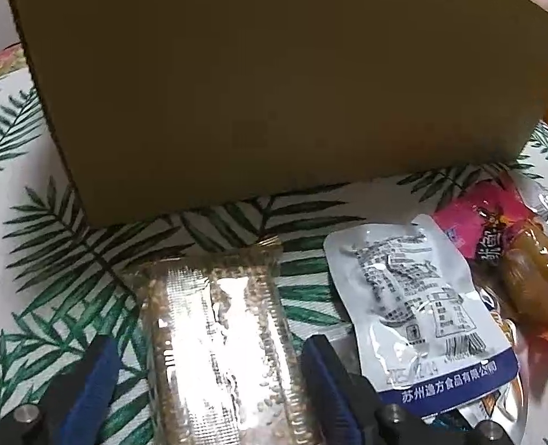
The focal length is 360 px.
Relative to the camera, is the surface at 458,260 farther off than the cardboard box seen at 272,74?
Yes.
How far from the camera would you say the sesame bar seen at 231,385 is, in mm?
94 millimeters.
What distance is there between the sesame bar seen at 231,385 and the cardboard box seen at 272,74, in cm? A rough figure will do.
10 centimeters.
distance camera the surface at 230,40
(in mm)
99 millimeters.
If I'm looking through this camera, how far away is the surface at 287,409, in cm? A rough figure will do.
9 centimeters.
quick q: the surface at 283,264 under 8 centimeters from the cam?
No.
